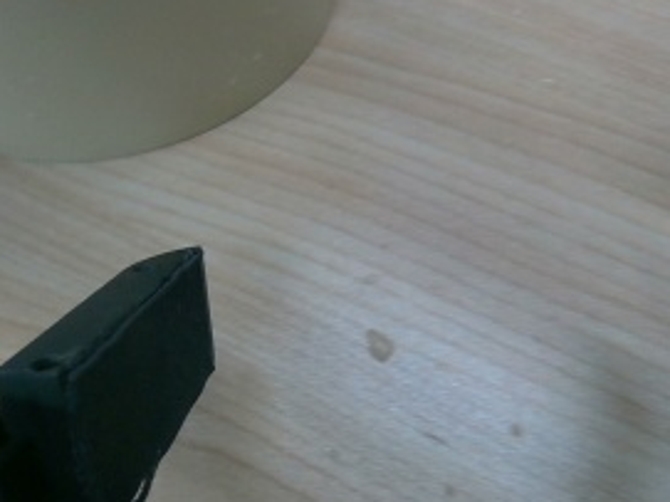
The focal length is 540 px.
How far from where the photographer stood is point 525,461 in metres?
0.104

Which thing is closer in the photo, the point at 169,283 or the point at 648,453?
the point at 169,283

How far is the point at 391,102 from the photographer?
0.490 feet

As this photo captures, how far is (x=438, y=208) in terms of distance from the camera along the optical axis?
0.433 feet

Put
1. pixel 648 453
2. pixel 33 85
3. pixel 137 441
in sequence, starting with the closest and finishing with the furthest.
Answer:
pixel 137 441, pixel 648 453, pixel 33 85

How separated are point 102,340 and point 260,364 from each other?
2.21 inches

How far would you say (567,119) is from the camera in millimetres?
141

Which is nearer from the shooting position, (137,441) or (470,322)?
(137,441)

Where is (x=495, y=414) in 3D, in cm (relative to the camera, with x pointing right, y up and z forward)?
(3.3, -3.4, 10.8)

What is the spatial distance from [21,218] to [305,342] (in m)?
0.080

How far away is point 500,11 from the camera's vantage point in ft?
0.534

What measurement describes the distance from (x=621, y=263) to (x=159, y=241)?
0.111 meters

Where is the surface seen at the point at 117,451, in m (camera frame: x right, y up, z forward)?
(-0.026, -0.024, 0.068)

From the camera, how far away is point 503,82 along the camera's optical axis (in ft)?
0.488

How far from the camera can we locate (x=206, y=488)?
0.358ft

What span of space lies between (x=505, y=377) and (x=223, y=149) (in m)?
0.092

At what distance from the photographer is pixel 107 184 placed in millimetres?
145

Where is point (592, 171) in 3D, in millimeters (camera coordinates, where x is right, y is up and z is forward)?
(67, 21, 132)

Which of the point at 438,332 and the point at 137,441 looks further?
the point at 438,332

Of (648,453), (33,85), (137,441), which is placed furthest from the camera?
(33,85)

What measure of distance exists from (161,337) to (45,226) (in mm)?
82

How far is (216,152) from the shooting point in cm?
14.7

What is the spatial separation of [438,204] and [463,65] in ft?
0.161
